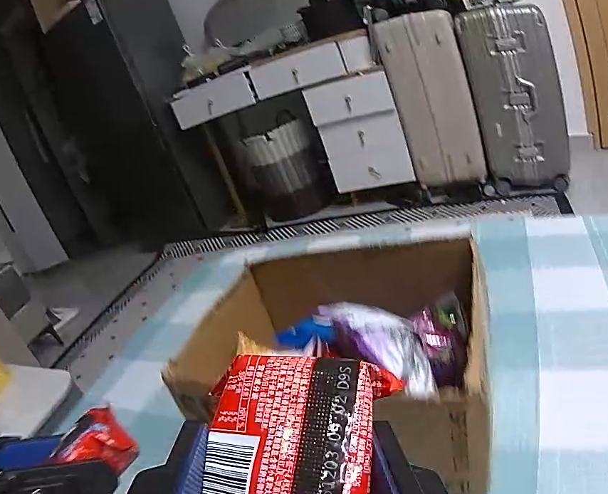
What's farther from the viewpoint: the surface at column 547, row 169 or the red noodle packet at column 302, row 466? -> Of the surface at column 547, row 169 and the red noodle packet at column 302, row 466, the more distant from the viewpoint is the surface at column 547, row 169.
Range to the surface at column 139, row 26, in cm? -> The surface at column 139, row 26 lies at roughly 187.1 cm from the camera.
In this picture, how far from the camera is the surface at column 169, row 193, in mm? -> Relative to the camera, the surface at column 169, row 193 sits at a depth of 2166 mm.
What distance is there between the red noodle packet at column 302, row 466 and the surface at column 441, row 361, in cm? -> Measured in 3D, the distance from the red noodle packet at column 302, row 466 to the surface at column 441, row 361 is 19.8 cm.
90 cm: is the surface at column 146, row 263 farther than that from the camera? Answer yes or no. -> Yes.
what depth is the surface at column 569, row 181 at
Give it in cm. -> The surface at column 569, row 181 lies at roughly 148.0 cm from the camera.
